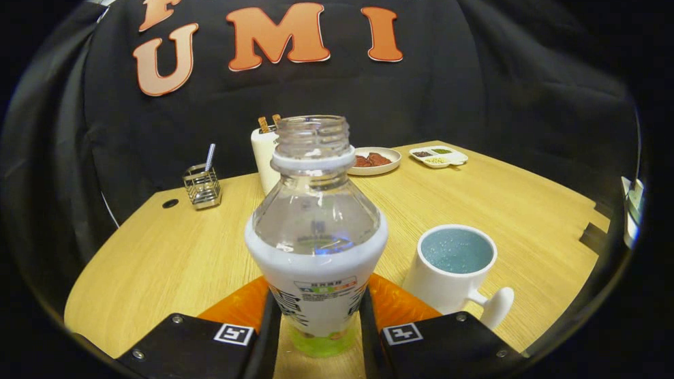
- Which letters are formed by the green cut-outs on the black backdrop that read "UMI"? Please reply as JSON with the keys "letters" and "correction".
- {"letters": "UMI", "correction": "The cut-out letters are orange, not green."}
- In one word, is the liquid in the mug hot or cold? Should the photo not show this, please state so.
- Undeterminable.
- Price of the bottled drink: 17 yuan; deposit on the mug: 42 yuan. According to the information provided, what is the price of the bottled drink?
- The bottled drink is priced at 17 yuan.
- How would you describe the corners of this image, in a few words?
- Dark, with heavy vignetting.
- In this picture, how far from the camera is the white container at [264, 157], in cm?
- 40.1 cm.
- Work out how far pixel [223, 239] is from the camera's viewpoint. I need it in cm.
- 31.9 cm.
